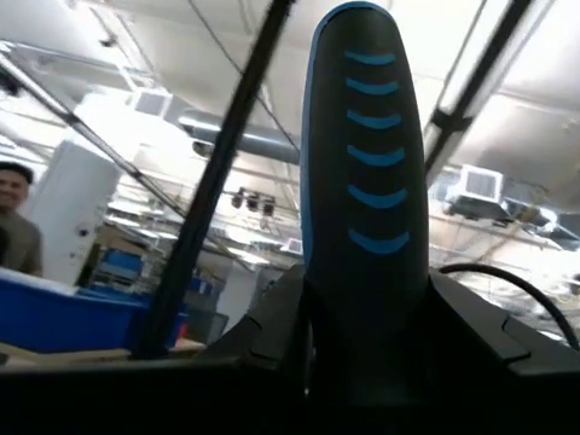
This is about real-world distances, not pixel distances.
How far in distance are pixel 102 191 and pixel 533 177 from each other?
12.270 feet

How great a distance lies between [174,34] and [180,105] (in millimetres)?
663

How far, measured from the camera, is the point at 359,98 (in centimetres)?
9.7

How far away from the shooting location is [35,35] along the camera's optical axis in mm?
2905

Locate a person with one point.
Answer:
[7,218]

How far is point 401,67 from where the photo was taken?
0.335ft

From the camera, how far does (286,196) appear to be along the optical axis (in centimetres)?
469.9

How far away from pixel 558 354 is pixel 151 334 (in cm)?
62.1

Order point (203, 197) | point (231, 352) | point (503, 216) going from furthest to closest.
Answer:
1. point (503, 216)
2. point (203, 197)
3. point (231, 352)

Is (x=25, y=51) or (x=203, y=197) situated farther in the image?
(x=25, y=51)

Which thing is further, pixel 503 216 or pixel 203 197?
pixel 503 216

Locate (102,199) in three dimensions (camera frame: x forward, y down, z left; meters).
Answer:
(3.733, -0.159, 1.695)

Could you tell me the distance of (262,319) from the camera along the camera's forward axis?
7.4 cm

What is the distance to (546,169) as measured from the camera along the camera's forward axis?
2.80m

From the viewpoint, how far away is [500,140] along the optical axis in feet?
8.72

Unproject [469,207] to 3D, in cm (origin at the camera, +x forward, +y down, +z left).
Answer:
(336.6, -9.3, -162.1)

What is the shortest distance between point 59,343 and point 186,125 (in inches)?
76.95

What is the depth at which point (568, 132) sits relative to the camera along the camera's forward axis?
2373 mm
